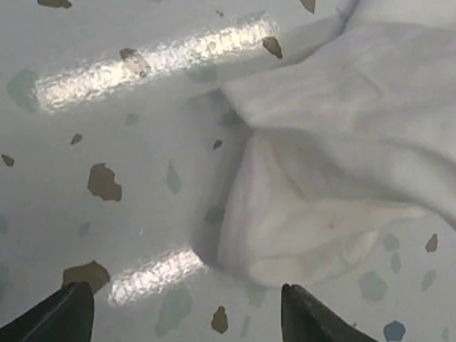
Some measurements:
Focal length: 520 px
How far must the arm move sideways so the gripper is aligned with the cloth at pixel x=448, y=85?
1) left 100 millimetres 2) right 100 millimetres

2) right 100 millimetres

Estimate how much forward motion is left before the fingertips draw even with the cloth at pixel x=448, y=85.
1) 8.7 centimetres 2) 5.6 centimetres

1) 8.7 centimetres

